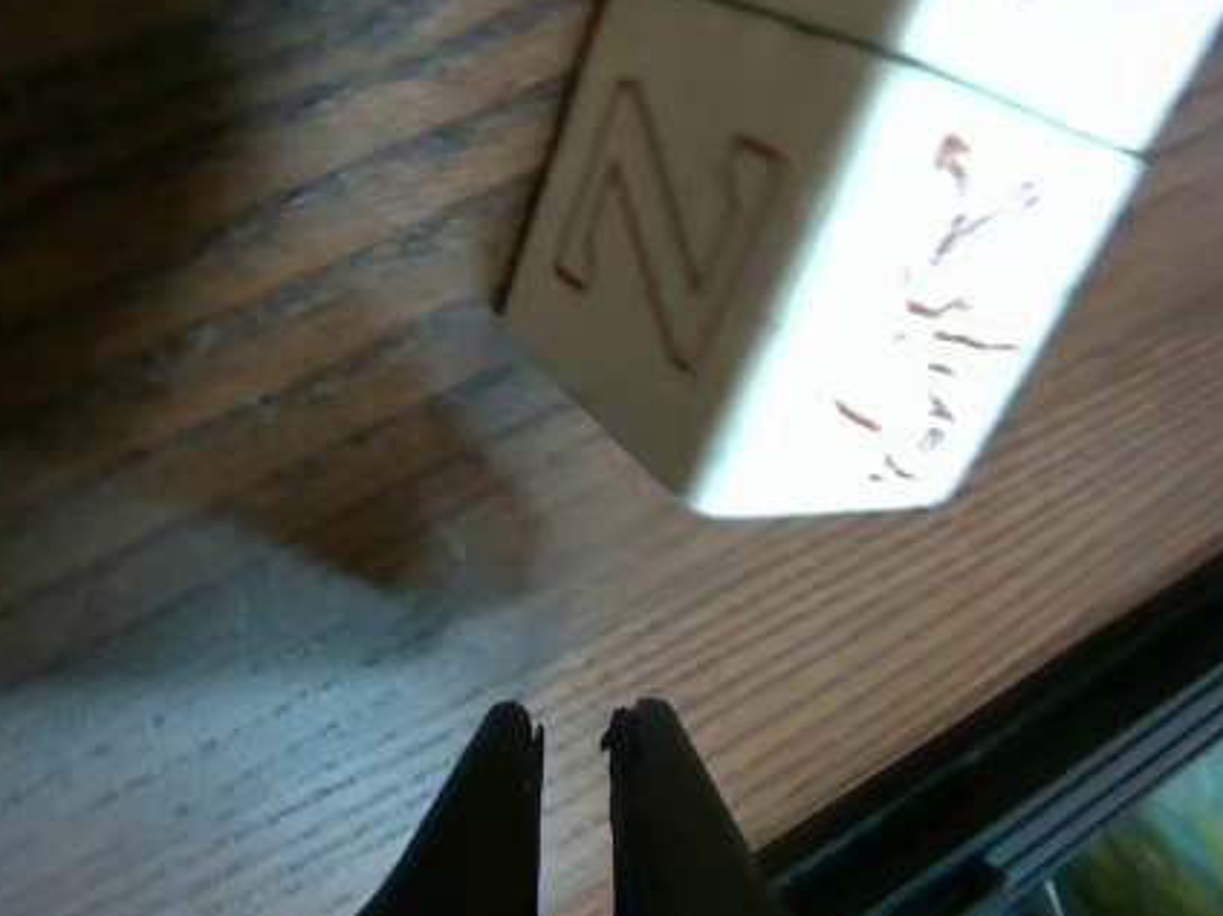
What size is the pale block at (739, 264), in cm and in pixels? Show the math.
Physical size: about 4.0 cm
Opposite edges: (542, 193), (1026, 368)
Size in pixels = sqrt((1026 - 542)^2 + (368 - 193)^2) = 515 px
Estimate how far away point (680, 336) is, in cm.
6.3
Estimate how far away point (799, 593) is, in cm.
13.4
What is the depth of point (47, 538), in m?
0.072
